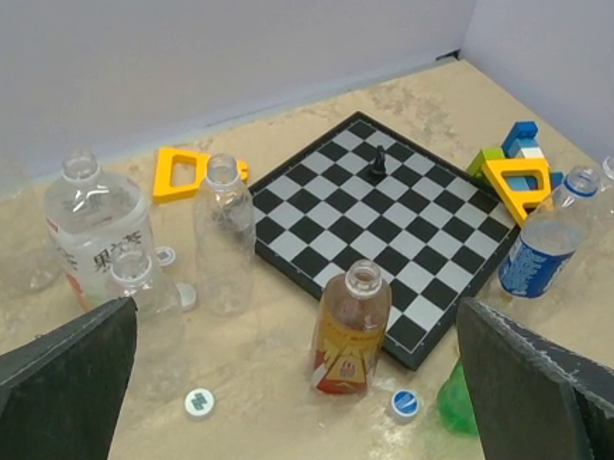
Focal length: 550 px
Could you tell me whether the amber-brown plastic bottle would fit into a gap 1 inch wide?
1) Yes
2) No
2)
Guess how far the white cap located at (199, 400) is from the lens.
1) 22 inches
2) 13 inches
1)
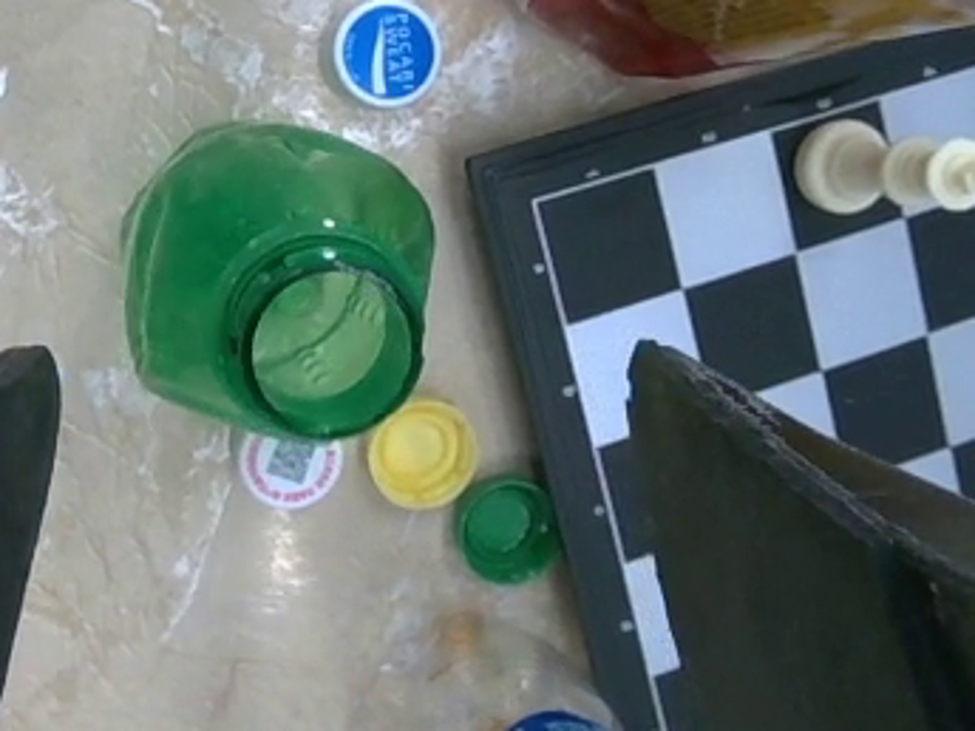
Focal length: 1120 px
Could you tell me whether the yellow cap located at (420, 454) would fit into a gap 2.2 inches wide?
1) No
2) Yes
2)
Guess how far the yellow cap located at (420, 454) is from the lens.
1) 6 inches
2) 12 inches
2)
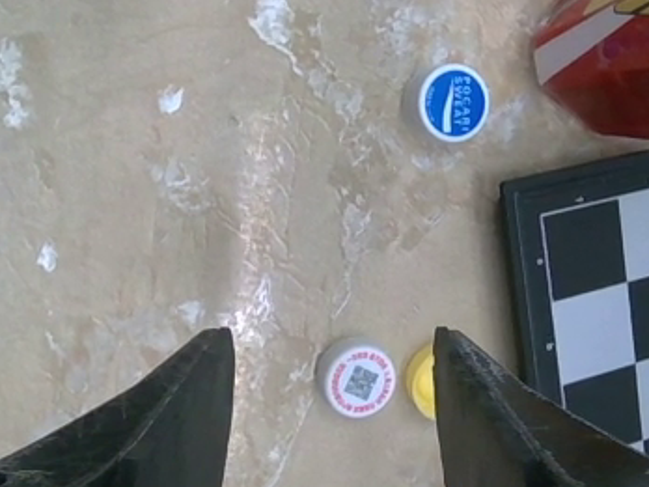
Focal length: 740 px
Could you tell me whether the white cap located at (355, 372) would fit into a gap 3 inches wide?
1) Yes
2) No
1)
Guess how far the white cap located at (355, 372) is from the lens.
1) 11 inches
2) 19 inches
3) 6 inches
1)
